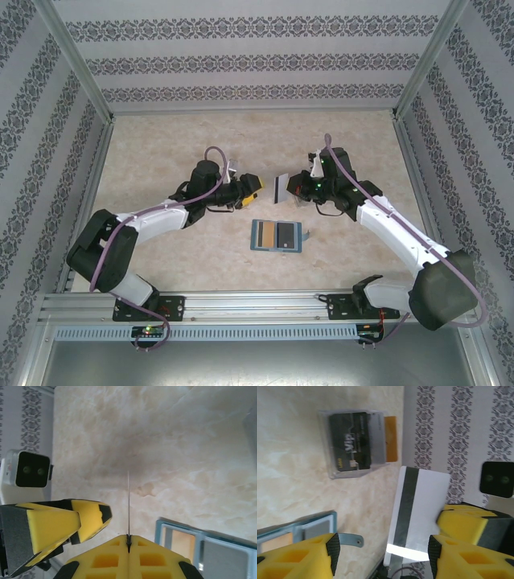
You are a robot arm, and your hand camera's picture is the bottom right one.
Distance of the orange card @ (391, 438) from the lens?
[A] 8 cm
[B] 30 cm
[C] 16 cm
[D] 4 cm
[B]
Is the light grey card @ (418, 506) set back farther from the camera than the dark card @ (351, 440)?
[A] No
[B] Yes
[A]
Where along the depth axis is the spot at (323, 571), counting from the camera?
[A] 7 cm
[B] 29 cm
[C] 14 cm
[A]
